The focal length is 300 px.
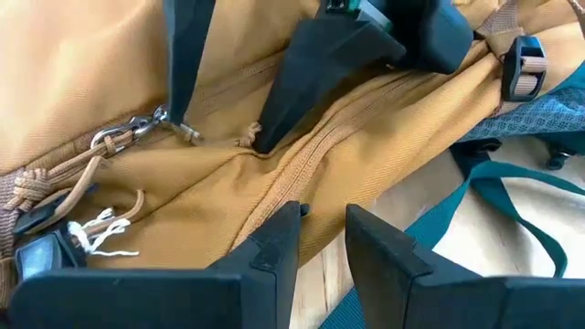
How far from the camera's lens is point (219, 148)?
13.3 cm

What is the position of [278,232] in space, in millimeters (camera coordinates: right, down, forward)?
(-4, 17, 78)

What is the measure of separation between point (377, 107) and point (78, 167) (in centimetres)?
13.5

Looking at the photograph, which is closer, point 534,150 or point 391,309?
point 391,309

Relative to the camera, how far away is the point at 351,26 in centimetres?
11.8

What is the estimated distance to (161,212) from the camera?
4.85 inches

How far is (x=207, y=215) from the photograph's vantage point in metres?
0.12

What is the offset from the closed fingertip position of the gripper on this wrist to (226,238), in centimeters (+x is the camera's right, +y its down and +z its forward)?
(-3.7, 0.9, 0.7)

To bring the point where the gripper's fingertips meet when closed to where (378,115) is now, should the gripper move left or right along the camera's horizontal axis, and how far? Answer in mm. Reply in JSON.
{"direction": "right", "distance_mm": 31}

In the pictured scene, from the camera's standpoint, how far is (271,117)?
0.444ft

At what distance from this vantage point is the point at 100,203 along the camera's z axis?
0.394 ft

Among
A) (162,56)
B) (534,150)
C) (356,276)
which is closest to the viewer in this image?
(356,276)

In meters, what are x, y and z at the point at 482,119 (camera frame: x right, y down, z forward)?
(0.094, -0.024, 0.148)

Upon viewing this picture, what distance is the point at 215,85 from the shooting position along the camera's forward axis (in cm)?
14.5

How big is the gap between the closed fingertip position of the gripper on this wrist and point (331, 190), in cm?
2.2

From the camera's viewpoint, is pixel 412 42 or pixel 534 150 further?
pixel 534 150

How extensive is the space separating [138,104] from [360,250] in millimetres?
112

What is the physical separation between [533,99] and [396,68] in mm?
69

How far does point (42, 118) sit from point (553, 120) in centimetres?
23.4

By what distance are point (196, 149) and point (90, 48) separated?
0.202ft

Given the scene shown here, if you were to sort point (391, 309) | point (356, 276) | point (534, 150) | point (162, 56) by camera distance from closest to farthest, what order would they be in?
point (391, 309) < point (356, 276) < point (162, 56) < point (534, 150)

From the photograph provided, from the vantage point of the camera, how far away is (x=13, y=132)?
116 millimetres

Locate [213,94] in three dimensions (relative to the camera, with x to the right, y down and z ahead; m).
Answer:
(-0.040, -0.036, 0.146)

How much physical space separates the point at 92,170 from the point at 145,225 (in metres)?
0.03

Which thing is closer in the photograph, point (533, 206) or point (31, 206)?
point (31, 206)

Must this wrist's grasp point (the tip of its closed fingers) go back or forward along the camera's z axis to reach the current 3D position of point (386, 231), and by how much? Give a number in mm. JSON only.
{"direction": "back", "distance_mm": 30}

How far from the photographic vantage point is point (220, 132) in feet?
0.47
